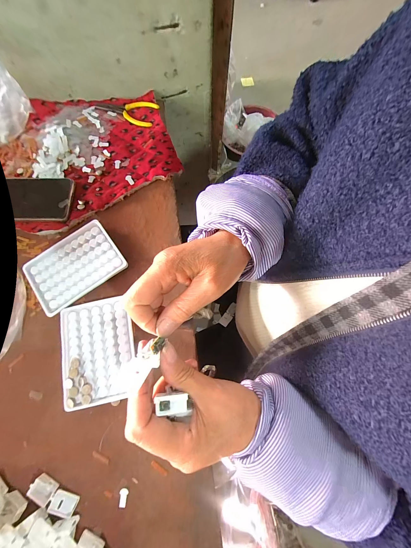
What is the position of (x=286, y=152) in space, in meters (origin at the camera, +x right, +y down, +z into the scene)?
(0.096, -0.144, 0.257)

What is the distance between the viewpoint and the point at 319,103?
24.0cm

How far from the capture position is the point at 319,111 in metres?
0.239

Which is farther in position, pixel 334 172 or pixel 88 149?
pixel 88 149

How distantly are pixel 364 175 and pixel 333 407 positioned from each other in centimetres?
19.4

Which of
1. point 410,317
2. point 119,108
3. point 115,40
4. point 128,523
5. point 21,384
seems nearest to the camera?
point 410,317

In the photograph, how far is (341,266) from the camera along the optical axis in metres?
0.206

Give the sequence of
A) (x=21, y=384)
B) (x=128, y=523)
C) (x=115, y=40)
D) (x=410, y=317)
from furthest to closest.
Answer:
(x=115, y=40)
(x=21, y=384)
(x=128, y=523)
(x=410, y=317)

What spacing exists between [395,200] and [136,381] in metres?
0.240

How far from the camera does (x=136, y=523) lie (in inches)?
9.60

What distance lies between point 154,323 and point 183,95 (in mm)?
495

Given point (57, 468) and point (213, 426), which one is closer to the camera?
point (213, 426)

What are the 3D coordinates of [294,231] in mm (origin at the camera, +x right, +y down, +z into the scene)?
(92, -44, 224)

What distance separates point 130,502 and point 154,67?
2.189ft

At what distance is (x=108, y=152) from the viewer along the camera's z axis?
393 mm

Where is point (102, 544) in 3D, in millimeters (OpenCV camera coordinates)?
(-113, 296, 237)

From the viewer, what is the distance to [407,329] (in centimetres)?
15.6

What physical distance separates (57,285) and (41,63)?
1.238 ft

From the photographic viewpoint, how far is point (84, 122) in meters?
0.410

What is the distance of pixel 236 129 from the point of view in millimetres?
1290

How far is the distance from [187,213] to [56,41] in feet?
1.764

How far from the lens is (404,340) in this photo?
15.6cm

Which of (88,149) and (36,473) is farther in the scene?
(88,149)
